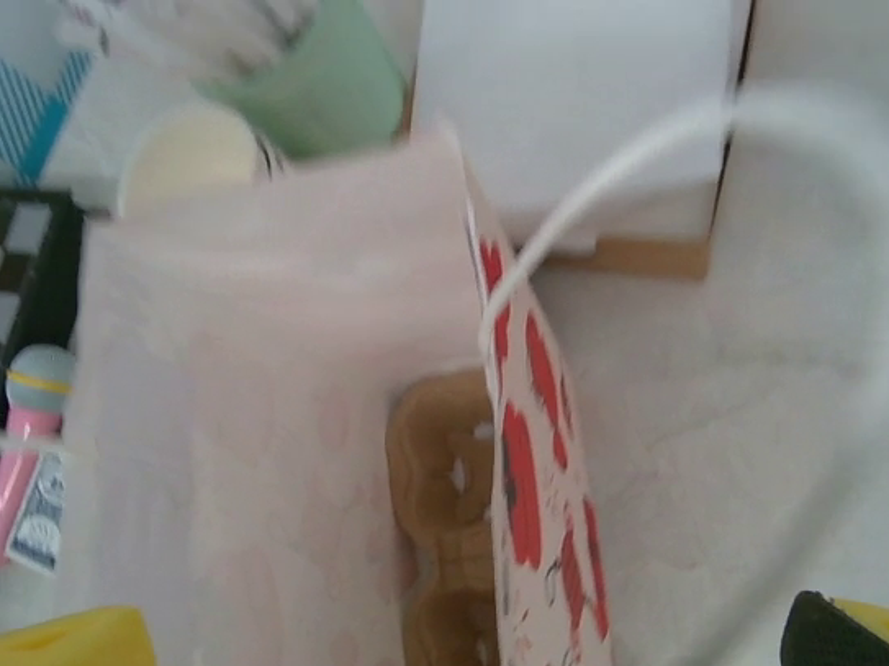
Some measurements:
- Should the robot shift its gripper right or left to close the space between the gripper and the pale green cup seen at (x=331, y=97)?
- Left
- Which horizontal direction does the paper seen at (x=546, y=82) take toward the pale green cup seen at (x=331, y=97) in this image, right or left?
- Left
- To reach the pale green cup seen at (x=331, y=97), does the gripper need to move down or up in the image?
- Up
